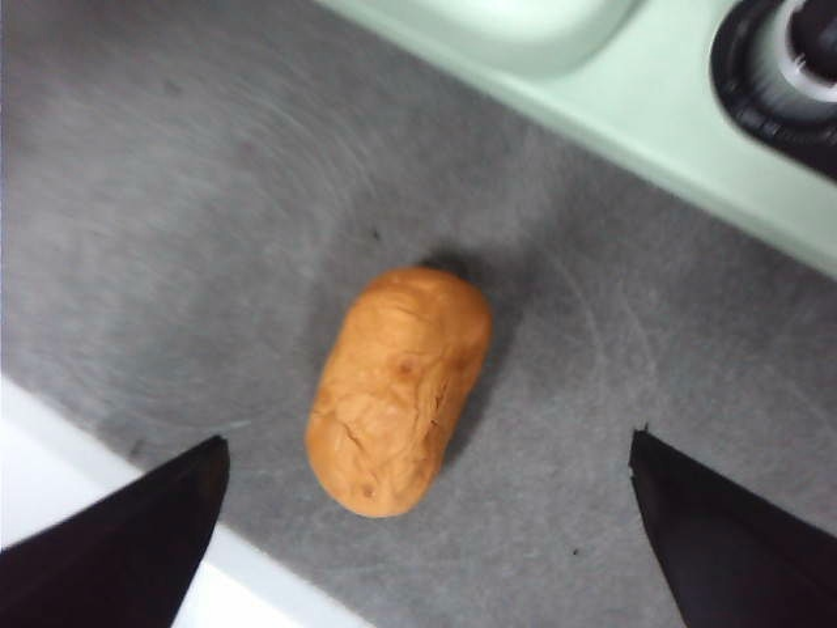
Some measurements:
Would you mind estimating how wide the potato is, in centimetres? Answer: 5 centimetres
How long do you think the potato is, in centimetres? Answer: 9 centimetres
If you stretched a string from the knob at (794, 45) straight to the potato at (406, 360), how long would it be, in centimetres? Answer: 13 centimetres
hey which is further back, the potato or the knob Answer: the potato
